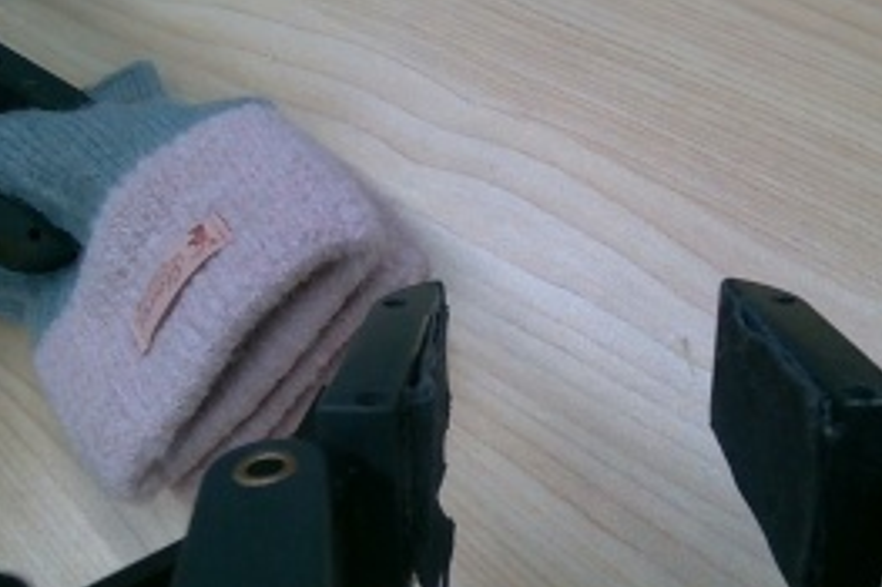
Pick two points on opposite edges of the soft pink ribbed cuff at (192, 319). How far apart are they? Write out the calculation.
Actual size ≈ 8.5 cm
Edge pixels: (71, 441), (344, 168)
Size in the image = √((344 - 71)² + (441 - 168)²) = 386 px
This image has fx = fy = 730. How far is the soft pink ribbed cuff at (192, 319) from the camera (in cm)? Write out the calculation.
Depth = focal length × actual size / size in the image = 730 × 8.5 / 386 = 16.1 cm
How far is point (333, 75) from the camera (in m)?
0.236
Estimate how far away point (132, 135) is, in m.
0.183
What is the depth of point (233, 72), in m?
0.241
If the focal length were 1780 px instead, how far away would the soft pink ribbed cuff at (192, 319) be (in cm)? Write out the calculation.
Depth = focal length × actual size / size in the image = 1780 × 8.5 / 386 = 39.2 cm
